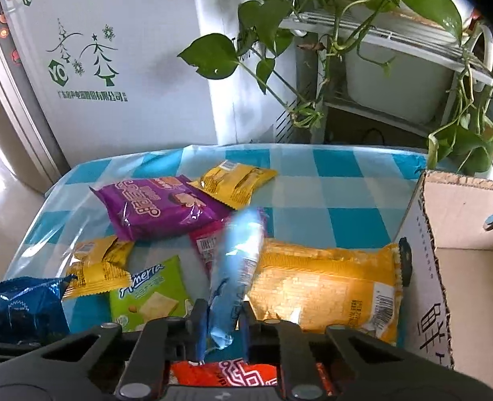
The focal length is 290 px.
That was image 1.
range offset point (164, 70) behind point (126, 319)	142 millimetres.
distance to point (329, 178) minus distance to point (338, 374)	268 millimetres.
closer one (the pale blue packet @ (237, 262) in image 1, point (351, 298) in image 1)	The pale blue packet @ (237, 262) in image 1.
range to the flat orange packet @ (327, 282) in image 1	178 millimetres.
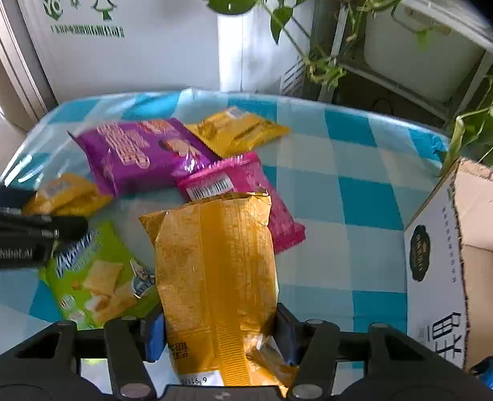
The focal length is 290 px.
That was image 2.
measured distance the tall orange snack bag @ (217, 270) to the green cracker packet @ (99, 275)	102 millimetres.
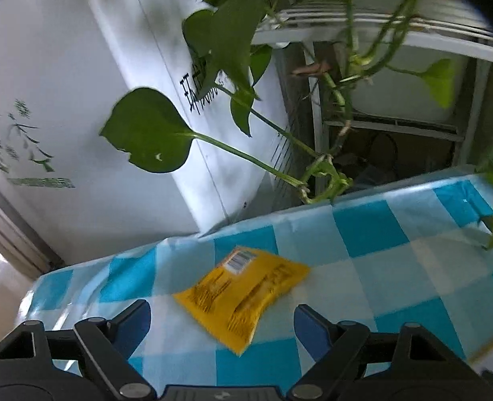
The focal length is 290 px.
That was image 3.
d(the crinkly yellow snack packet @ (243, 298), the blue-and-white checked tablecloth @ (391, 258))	120 millimetres.
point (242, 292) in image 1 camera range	123 millimetres.
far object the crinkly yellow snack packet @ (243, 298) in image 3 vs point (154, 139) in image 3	The crinkly yellow snack packet @ (243, 298) in image 3.
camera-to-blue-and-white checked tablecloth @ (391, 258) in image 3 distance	212 millimetres.
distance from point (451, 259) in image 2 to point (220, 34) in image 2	281 millimetres.
